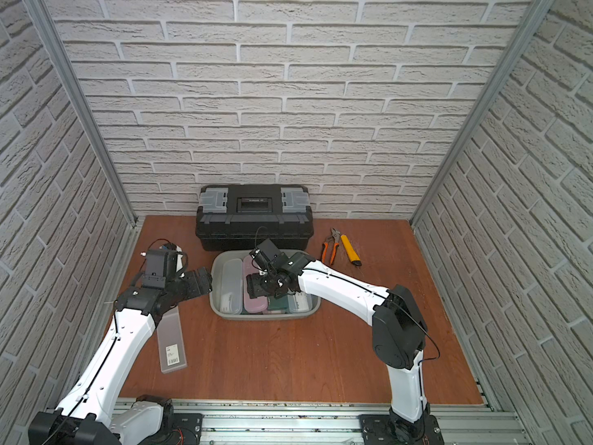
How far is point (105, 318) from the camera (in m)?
0.972
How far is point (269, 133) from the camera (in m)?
0.980
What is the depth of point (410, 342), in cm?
52.4
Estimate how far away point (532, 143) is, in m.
0.734
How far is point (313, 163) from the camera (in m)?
1.076
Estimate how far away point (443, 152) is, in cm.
102.9
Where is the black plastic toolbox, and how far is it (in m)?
(260, 215), 0.998 m
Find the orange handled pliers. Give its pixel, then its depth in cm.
(334, 235), 117.1 cm
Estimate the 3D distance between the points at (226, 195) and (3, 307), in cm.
68.8
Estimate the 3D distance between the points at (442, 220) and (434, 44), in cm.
57.7
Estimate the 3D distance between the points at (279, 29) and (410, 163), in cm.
63.4
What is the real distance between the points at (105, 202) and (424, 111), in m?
1.108
